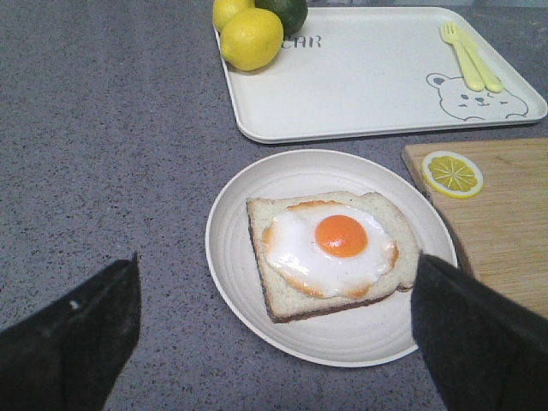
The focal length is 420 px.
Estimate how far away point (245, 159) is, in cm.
41.5
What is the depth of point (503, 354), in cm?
7.5
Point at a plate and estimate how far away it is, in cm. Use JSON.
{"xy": [366, 336], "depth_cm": 30.6}
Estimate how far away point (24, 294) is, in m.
0.303
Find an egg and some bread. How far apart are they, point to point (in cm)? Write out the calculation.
Egg: at (330, 248), depth ≈ 32.4 cm
Bread: at (288, 304), depth ≈ 30.0 cm
Offset in the image plane ≈ 4.9 cm
Depth offset = 32.4 - 30.0 = 2.4 cm
Total distance = √(offset in the image plane² + depth offset²) = √(4.9² + 2.4²) = 5.5 cm
